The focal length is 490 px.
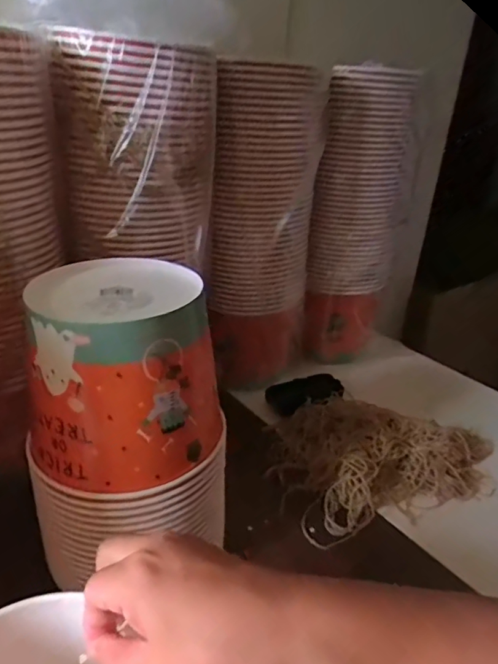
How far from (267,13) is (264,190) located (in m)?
0.428

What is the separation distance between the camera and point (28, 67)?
397 millimetres

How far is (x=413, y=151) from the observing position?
2.220 feet

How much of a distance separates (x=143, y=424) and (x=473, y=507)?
1.369 feet

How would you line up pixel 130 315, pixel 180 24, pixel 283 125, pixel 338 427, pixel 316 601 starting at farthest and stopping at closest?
pixel 338 427 → pixel 283 125 → pixel 180 24 → pixel 130 315 → pixel 316 601

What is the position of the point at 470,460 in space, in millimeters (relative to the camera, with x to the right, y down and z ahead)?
(275, 160, 613)

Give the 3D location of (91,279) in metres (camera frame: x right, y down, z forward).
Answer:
(-0.126, -0.042, 0.391)

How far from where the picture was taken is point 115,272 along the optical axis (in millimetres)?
404

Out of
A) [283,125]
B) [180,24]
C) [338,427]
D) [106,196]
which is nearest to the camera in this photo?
[180,24]

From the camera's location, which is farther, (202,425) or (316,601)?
(202,425)

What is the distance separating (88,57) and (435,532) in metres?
0.611

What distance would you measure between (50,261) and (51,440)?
0.660ft

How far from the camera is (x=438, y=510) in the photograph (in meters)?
0.566

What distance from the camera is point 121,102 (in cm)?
43.6

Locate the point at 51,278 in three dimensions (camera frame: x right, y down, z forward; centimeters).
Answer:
(-15.3, -4.2, 37.9)

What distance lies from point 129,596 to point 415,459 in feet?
1.400

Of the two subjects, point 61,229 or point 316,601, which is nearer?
point 316,601

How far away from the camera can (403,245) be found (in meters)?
1.050

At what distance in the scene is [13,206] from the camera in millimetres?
423

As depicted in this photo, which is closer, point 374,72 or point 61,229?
point 61,229

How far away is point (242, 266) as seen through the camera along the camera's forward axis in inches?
24.13

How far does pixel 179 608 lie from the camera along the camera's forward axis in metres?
0.232

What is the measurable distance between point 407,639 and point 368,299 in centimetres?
54.0
